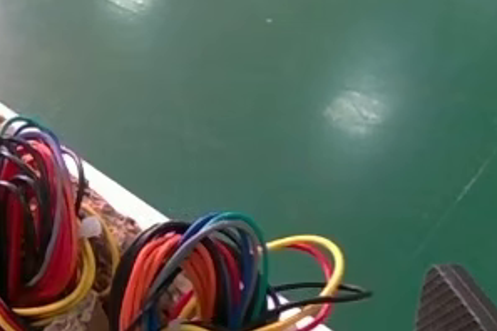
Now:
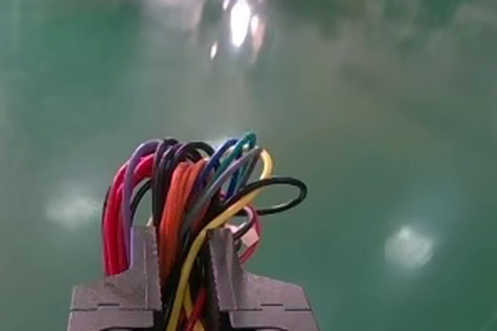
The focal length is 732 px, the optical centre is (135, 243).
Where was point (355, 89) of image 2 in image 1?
out of view
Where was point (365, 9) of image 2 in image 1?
out of view
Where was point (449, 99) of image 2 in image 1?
out of view
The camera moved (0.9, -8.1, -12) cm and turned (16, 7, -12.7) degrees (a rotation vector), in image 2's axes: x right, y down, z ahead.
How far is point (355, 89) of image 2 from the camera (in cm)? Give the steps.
In image 1: out of view, so can't triangulate
Depth by eye ~ 298.8 cm
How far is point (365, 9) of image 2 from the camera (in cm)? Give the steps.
In image 1: out of view, so can't triangulate
Depth by eye ~ 379.0 cm
